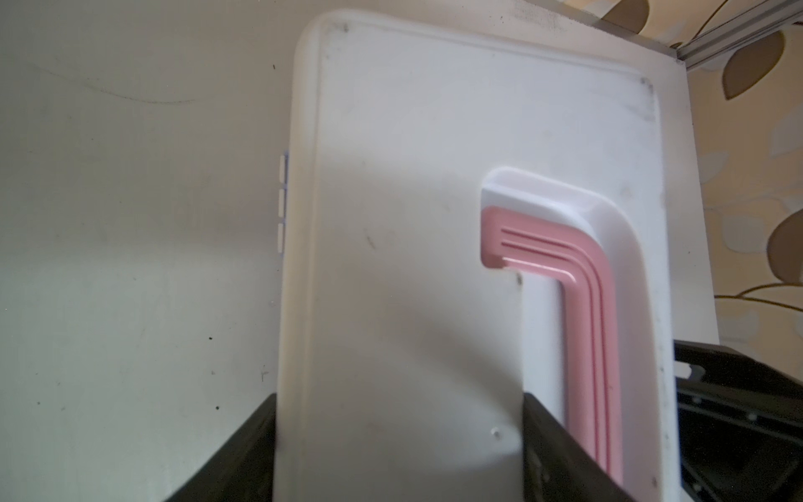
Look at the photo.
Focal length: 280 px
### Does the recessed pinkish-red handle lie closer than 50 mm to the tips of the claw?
No.

